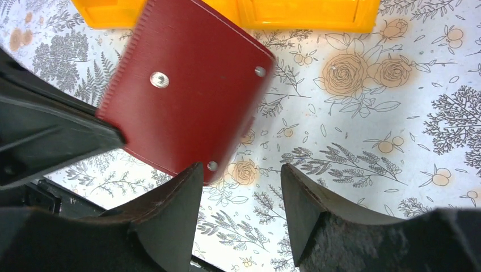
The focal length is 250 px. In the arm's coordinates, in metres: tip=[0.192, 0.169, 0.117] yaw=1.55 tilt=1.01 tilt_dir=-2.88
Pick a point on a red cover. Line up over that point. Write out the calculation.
Red cover: pixel (182, 122)
Going straight down, the gripper lands at: (288, 163)
Offset right in the image: about -0.036 m
Offset up in the image: about 0.030 m
Image right, in the arm's axes = (cos(yaw), sin(yaw)) = (cos(1.55), sin(1.55)) = (0.021, 1.000)
Image up, in the arm's axes = (-sin(yaw), cos(yaw)) = (-1.000, 0.021)
Move = offset right * image right + offset up * image up = -0.036 * (0.021, 1.000) + 0.030 * (-1.000, 0.021) = (-0.031, -0.035) m
New position = tip + move = (0.192, 0.169) + (-0.031, -0.035) = (0.161, 0.134) m
Distance to move = sqrt((-0.031)^2 + (-0.035)^2) = 0.047 m
Already lined up (within 0.02 m)? 0.047 >= 0.02, so no
